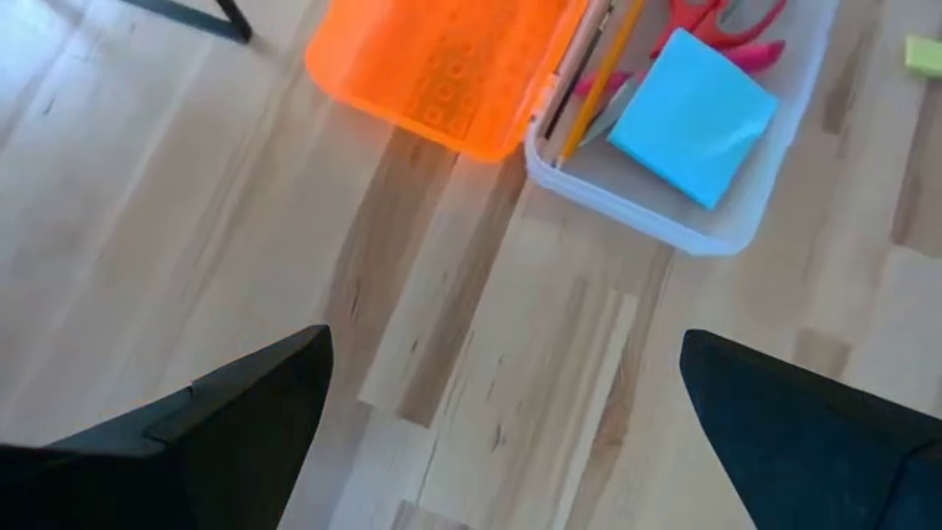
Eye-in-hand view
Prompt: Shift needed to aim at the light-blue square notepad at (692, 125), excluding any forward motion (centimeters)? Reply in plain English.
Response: About 11.7 centimetres to the right and 4.0 centimetres up.

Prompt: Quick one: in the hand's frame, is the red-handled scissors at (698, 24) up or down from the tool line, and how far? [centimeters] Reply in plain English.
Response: The gripper's vertical error to the red-handled scissors at (698, 24), expressed in its own frame, is 9.8 centimetres up.

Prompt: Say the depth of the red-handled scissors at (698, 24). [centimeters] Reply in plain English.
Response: 29.1 centimetres from the camera.

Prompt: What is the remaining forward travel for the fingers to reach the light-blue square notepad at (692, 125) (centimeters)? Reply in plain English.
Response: Still 19.5 centimetres.

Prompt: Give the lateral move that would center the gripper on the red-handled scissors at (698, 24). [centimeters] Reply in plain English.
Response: Estimate: 12.7 centimetres to the right.

